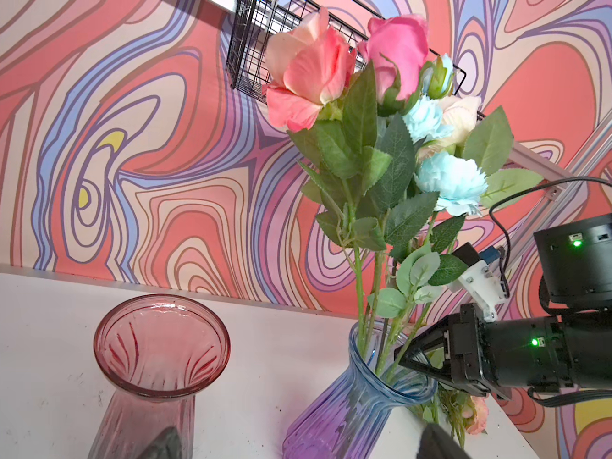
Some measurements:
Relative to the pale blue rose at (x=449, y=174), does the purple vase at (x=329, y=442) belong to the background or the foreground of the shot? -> the background
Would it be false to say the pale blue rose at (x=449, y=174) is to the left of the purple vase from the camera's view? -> yes
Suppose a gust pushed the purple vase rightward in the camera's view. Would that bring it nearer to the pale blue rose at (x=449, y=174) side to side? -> yes
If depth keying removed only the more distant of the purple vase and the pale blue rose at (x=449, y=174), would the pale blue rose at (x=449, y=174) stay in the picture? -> yes
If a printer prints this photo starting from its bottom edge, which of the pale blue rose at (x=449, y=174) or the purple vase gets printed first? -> the purple vase
